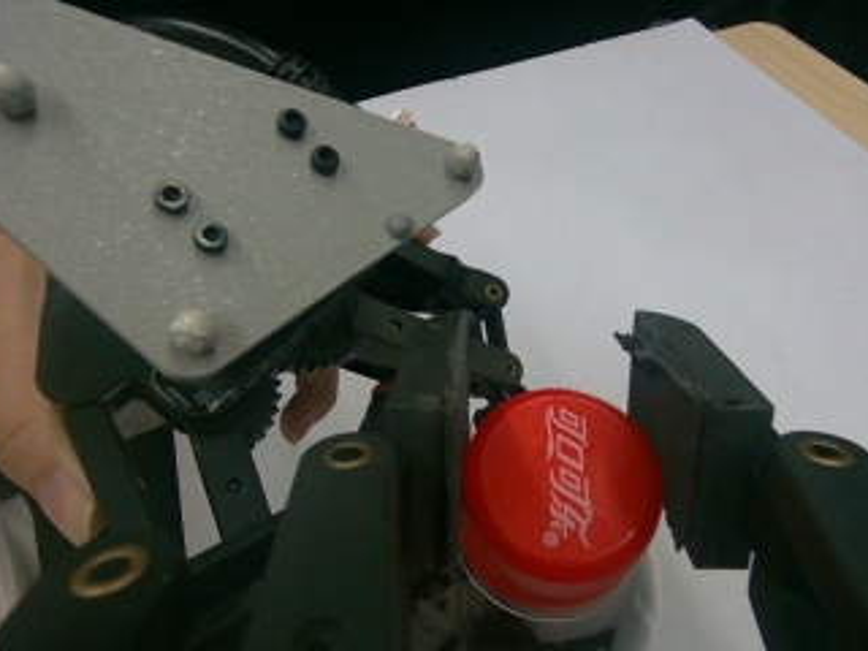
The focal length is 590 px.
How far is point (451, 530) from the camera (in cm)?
7.6
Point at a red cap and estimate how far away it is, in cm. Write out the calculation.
Location: (562, 500)
Edges: (462, 504), (660, 504)
Apparent span = 660 - 462 = 198 px
Physical span ~ 2.7 cm
Distance from the camera = focal length * physical span / apparent span = 590 * 2.7 / 198 = 8.0 cm
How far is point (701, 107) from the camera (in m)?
0.471
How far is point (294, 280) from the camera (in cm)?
8.4
